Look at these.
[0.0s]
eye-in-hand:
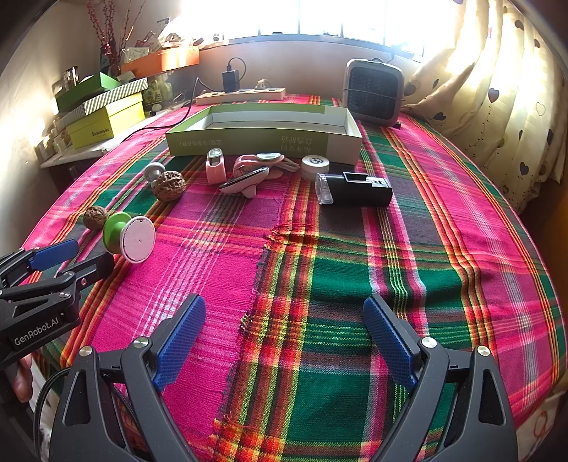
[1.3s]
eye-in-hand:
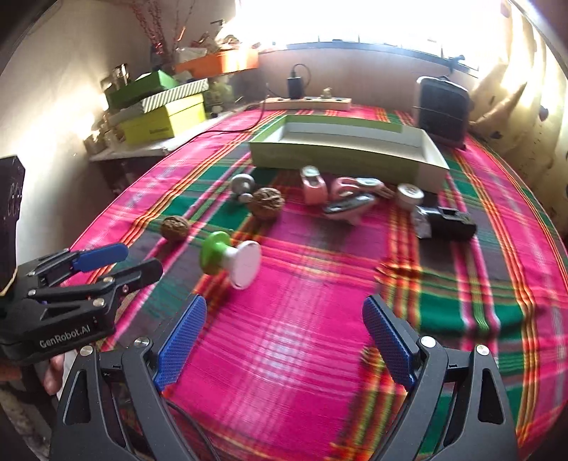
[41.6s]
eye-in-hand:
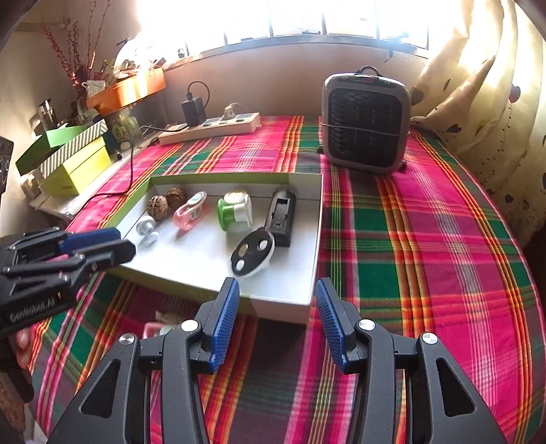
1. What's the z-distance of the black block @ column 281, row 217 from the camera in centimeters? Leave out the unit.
20.2
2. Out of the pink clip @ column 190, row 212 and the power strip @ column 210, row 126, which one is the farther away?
power strip
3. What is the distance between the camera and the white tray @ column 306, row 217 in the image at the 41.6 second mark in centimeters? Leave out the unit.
22.5
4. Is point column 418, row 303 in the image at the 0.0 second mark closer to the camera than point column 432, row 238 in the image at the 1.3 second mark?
yes
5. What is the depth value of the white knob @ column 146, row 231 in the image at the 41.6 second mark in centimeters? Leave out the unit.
22.3
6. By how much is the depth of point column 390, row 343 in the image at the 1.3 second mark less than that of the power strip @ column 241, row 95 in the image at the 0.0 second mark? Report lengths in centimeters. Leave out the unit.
41.4
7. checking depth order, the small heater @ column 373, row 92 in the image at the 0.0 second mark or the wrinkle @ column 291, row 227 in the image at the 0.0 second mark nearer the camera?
wrinkle
